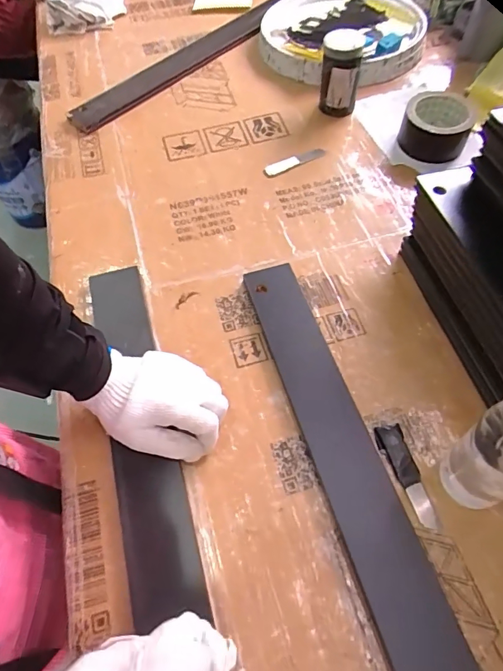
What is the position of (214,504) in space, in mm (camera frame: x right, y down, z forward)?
(-34, 156, 396)

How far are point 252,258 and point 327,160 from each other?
0.655 ft

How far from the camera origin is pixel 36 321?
13.07 inches

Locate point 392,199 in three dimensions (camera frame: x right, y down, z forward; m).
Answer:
(0.190, -0.183, 0.575)

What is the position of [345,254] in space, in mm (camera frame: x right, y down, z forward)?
(118, -102, 537)

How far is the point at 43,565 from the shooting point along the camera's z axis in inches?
17.66

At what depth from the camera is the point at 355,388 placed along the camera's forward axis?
0.454m

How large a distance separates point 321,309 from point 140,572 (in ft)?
1.055

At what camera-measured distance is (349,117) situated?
25.56 inches

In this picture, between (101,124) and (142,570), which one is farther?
(101,124)

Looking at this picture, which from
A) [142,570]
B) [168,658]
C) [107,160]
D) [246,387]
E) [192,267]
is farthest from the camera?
[107,160]

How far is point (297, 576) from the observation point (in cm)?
36.5

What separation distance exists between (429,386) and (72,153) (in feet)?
2.018

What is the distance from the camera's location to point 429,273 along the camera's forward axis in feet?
1.634

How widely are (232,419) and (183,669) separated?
0.686 ft

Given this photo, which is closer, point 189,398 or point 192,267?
point 189,398

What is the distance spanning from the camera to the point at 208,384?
42.8cm

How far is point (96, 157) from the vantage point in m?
0.652

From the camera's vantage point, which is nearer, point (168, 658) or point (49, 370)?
point (168, 658)

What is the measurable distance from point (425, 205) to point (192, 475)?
38.4cm

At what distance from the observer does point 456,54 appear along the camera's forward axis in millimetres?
696

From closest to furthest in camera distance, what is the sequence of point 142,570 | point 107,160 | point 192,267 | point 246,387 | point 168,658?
point 168,658 < point 142,570 < point 246,387 < point 192,267 < point 107,160

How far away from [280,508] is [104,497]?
6.53 inches
